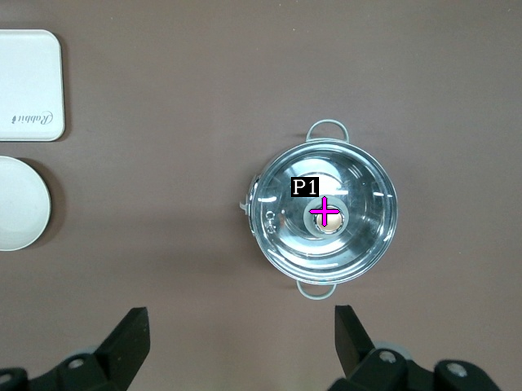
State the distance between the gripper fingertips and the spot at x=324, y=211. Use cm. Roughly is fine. 33
